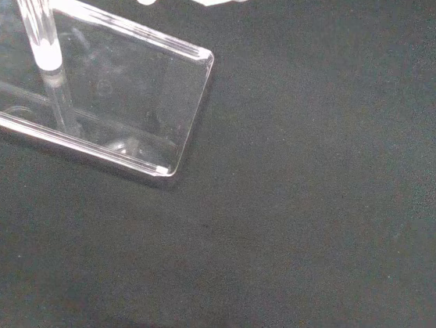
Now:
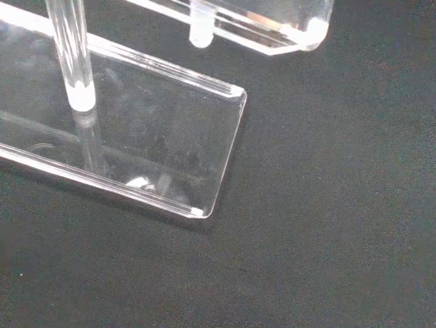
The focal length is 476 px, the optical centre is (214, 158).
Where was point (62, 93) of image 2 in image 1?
[29, 52]
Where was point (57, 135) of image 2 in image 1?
[24, 93]
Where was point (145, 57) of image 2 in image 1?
[113, 17]
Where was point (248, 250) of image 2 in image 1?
[212, 207]
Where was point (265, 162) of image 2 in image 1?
[230, 123]
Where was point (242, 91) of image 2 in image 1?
[209, 53]
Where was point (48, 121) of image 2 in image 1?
[16, 80]
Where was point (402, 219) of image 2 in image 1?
[360, 179]
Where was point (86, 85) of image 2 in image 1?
[51, 43]
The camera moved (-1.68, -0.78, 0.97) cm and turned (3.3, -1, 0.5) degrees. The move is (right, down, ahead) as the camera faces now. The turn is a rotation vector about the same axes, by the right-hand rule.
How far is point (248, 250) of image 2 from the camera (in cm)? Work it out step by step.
Same point in image 1: (212, 207)
Lens distortion: small
Without the rotation = (212, 207) rotated by (-3.3, 1, -0.5) degrees = (221, 235)
Disparity in x = 221 - 248 = -27 px
Pixels from centre = 221 - 214 = 7 px
Depth = (focal length × move right - pixels from centre × move ahead) / disparity = (476 × (-1.68) - 7 × 0.97) / (-27) = (-799.68 - 6.79) / (-27) = -806.47 / (-27) = 29.9 cm
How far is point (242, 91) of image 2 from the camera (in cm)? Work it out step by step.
Same point in image 1: (209, 53)
Lens distortion: small
Without the rotation = (209, 53) rotated by (-3.3, 1, -0.5) degrees = (217, 81)
Disparity in x = 217 - 242 = -25 px
Pixels from centre = 217 - 214 = 3 px
Depth = (focal length × move right - pixels from centre × move ahead) / disparity = (476 × (-1.68) - 3 × 0.97) / (-25) = (-799.68 - 2.91) / (-25) = -802.59 / (-25) = 32.1 cm
